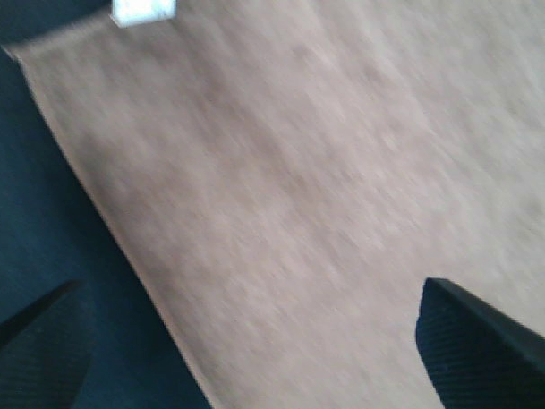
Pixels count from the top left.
Along where the gripper points, the separation between its tips and the brown plush towel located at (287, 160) is 13.9 centimeters.
Lining the jaws up with the brown plush towel requires a translation of 2.0 centimeters to the right and 0.2 centimeters up.
